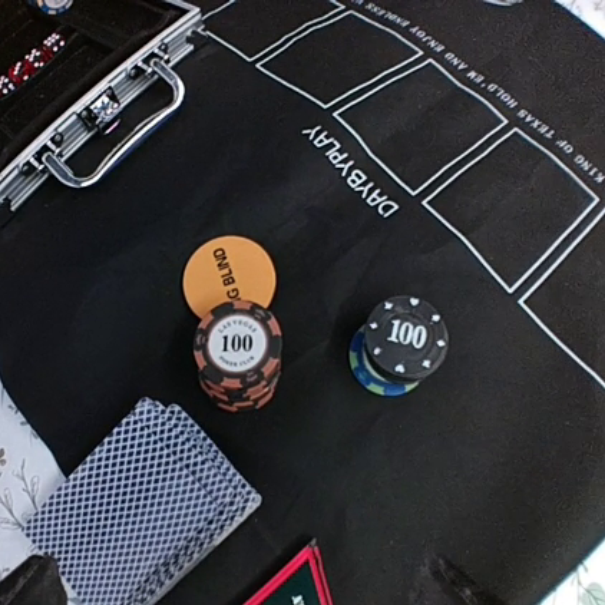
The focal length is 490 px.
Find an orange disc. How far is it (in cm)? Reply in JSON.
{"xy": [230, 268], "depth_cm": 25.3}
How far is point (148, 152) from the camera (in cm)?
28.9
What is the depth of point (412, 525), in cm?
20.9
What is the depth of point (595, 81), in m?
0.256
